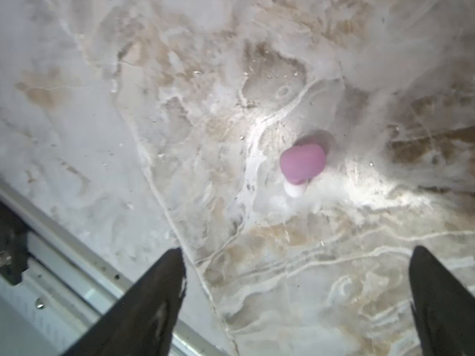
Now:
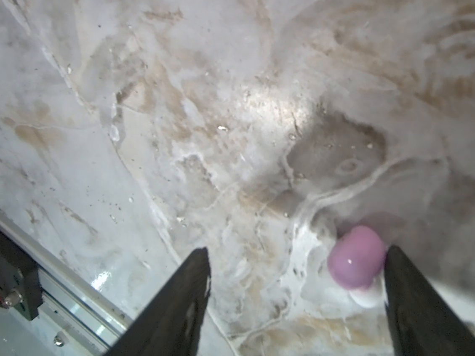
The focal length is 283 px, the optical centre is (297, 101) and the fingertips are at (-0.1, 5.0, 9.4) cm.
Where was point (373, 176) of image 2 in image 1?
[299, 97]
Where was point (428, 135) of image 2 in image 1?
[330, 61]
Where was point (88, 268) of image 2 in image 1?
[77, 220]
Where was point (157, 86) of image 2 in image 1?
[150, 43]
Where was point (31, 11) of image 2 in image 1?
out of view
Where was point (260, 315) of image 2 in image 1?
[222, 234]
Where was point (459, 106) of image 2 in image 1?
[346, 39]
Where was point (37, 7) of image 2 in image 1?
out of view
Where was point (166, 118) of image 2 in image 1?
[155, 68]
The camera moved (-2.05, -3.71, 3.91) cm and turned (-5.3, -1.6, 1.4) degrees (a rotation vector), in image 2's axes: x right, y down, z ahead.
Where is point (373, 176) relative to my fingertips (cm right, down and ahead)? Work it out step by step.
In image 1: (299, 97)
Lens distortion: small
With the camera's turn undone = (299, 97) rotated by (5.3, 1.6, -1.4) degrees = (307, 71)
Disparity in y = 71 − 176 = -105 px
Pixels from centre = 71 − 101 = -30 px
Depth = (focal length × move down − pixels from centre × move ahead) ÷ disparity = (283 × (-3.71) − (-30) × 3.91) ÷ (-105) = (-1049.93 − (-117.3)) ÷ (-105) = -932.63 ÷ (-105) = 8.9 cm
Right of the camera ≈ 2.4 cm
Down from the camera ≈ 2.2 cm
From the fingertips = (right, down, depth) − fingertips = (2.4, 2.2, 8.9) − (-0.1, 5.0, 9.4) = (2.5, -2.8, -0.5) cm
Would the fingertips close on that exact spot? no
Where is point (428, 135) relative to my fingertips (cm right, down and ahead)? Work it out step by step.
In image 1: (330, 61)
Lens distortion: small
With the camera's turn undone = (330, 61) rotated by (5.3, 1.6, -1.4) degrees = (337, 33)
Disparity in y = 33 − 135 = -102 px
Pixels from centre = 33 − 101 = -68 px
Depth = (focal length × move down − pixels from centre × move ahead) ÷ disparity = (283 × (-3.71) − (-68) × 3.91) ÷ (-102) = (-1049.93 − (-265.88)) ÷ (-102) = -784.05 ÷ (-102) = 7.7 cm
Right of the camera = (x − centre x) × depth ÷ focal length = (428 − 297) × 7.7 ÷ 283 = 3.6 cm
Down from the camera = (y − centre y) × depth ÷ focal length = (135 − 101) × 7.7 ÷ 283 = 0.9 cm
From the fingertips = (right, down, depth) − fingertips = (3.6, 0.9, 7.7) − (-0.1, 5.0, 9.4) = (3.7, -4.1, -1.7) cm
Would the fingertips close on that exact spot? no
